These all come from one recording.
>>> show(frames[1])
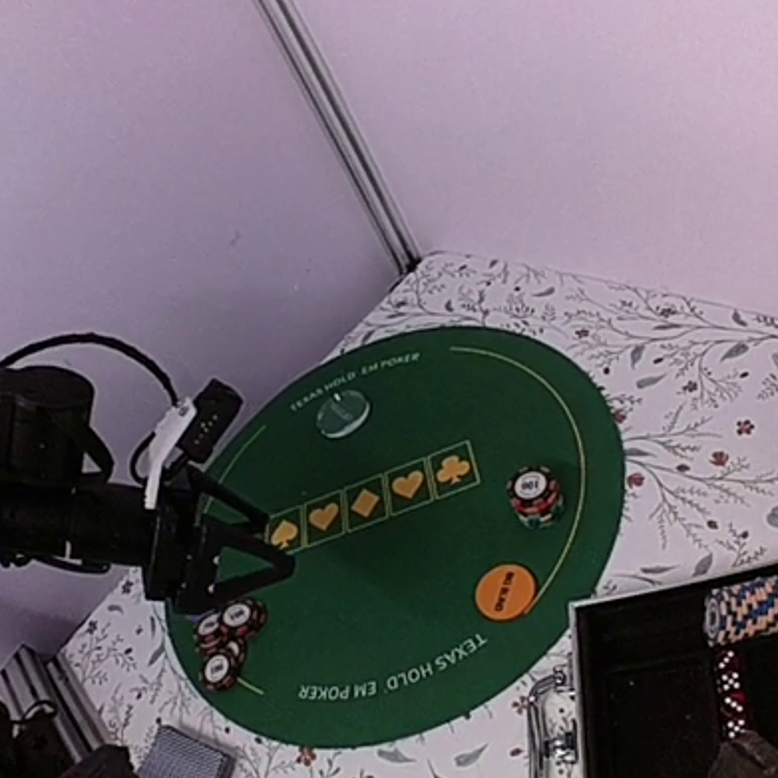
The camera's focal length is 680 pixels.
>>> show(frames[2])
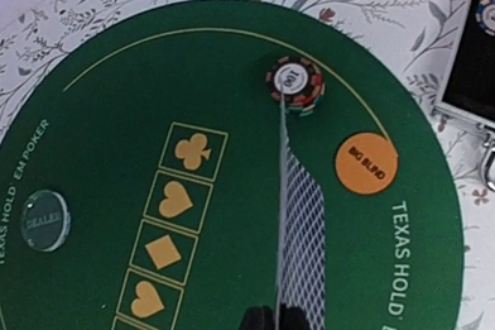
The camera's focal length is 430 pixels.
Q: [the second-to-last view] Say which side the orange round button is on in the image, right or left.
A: Right
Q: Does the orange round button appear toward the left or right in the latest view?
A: Right
